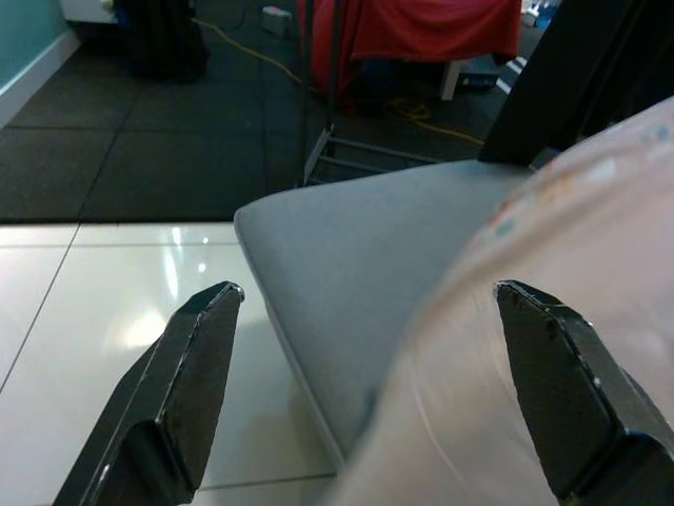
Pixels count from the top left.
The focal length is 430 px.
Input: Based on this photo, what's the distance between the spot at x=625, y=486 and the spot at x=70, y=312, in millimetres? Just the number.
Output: 1035
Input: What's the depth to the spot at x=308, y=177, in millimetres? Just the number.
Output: 1105
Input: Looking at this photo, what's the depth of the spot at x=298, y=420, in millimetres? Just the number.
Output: 824
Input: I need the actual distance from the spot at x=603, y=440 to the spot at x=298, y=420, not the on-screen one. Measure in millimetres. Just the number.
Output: 818
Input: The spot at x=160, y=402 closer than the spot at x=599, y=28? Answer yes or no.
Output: yes
